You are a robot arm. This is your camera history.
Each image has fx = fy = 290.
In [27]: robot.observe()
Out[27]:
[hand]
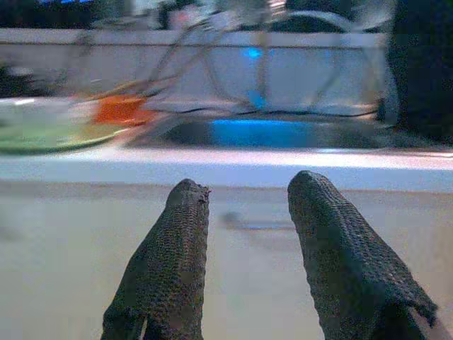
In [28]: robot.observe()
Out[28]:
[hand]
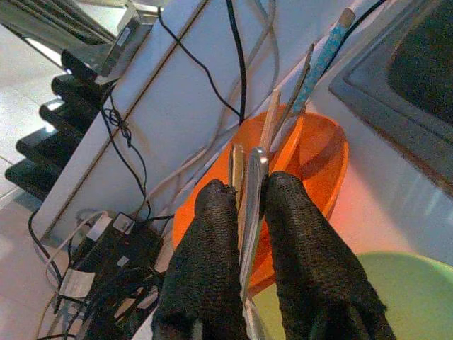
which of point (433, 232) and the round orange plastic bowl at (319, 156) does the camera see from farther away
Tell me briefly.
That would be the round orange plastic bowl at (319, 156).

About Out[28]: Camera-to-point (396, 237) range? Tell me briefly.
Close to 15.8 centimeters.

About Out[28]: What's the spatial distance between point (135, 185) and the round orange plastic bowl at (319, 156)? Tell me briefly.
About 37.1 centimeters, straight-line.

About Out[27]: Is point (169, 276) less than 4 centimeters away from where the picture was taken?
no

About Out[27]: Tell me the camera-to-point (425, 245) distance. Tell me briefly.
That's 41.2 centimeters.

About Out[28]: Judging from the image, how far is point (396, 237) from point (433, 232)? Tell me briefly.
Roughly 1.9 centimeters.

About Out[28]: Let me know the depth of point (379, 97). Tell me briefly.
Somewhere near 26.0 centimeters.

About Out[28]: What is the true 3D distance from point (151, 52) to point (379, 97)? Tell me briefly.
The distance is about 30.2 centimeters.

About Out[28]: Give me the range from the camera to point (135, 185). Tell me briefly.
53.1 centimeters.

